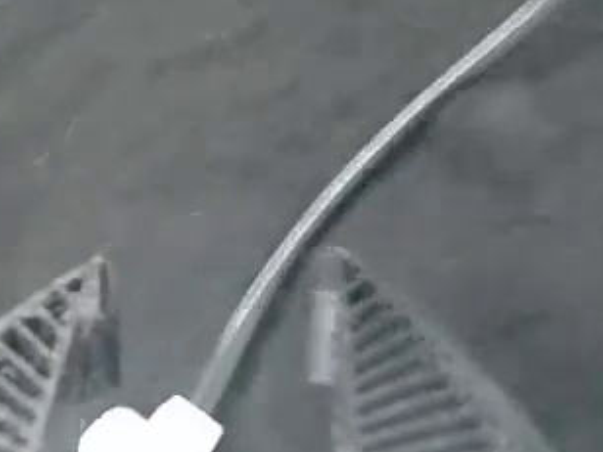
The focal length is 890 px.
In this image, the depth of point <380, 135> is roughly 0.19 m.
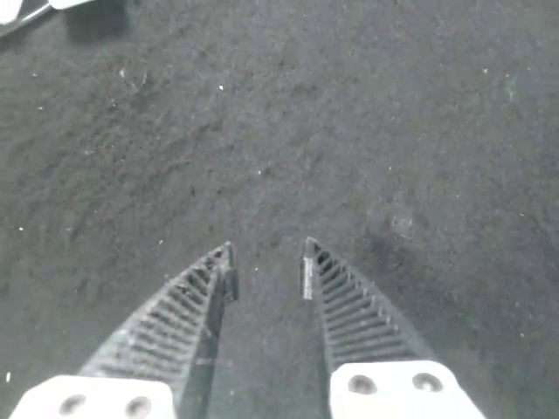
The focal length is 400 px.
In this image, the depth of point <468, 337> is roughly 0.16 m.
